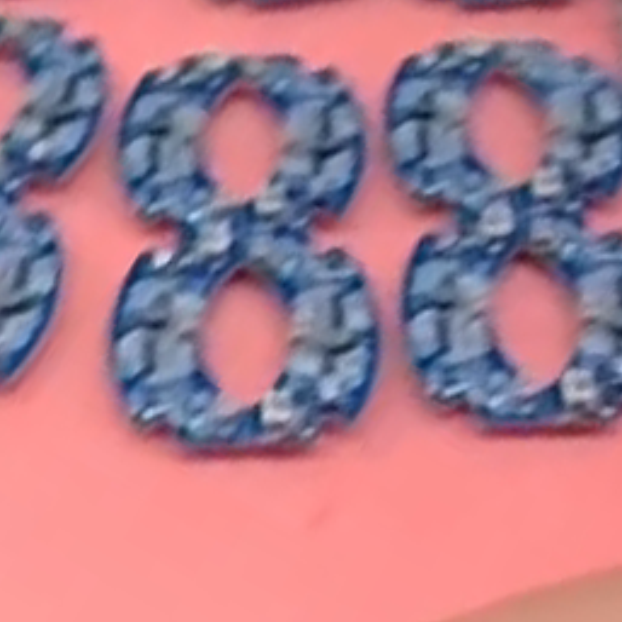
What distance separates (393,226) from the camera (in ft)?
1.44

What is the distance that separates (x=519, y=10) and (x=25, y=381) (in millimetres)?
185

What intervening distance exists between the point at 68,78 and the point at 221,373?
10.6 centimetres

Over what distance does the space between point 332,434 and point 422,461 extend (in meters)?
0.02

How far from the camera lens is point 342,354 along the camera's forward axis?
40.6 cm

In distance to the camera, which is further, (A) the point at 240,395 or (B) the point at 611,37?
(B) the point at 611,37

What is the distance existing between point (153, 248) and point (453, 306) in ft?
0.26

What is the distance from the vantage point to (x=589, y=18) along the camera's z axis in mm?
478

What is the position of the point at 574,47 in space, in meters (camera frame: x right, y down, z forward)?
(0.076, -0.076, 0.479)

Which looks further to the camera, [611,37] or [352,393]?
[611,37]

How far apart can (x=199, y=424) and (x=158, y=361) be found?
0.02 metres

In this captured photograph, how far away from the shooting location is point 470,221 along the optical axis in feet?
1.42

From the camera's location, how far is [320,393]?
15.76 inches

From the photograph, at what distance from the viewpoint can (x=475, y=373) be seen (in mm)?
406

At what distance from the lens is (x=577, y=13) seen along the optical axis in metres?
0.48

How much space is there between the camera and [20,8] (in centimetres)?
48.5

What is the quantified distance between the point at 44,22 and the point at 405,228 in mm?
125

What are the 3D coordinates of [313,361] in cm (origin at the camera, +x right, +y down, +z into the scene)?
(0.1, 1.3, 40.7)

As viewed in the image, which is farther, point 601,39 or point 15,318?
point 601,39

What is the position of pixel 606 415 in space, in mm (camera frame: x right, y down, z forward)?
(71, 25, 400)

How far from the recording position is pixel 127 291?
418 mm
